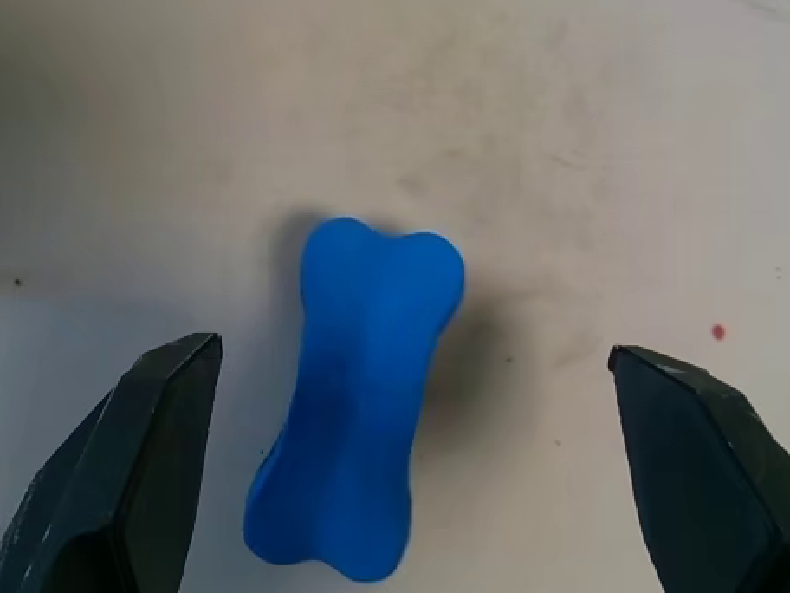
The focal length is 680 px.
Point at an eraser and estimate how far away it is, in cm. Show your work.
Location: (352, 418)
Edge pixels: (318, 561), (391, 235)
Size in pixels = √((391 - 318)² + (561 - 235)²) = 334 px
Physical size ≈ 6.1 cm
Distance from the camera = focal length · physical size / size in pixels = 680 · 6.1 / 334 = 12.4 cm
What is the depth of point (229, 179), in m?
0.145
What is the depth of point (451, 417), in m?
0.141
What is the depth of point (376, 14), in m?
0.145
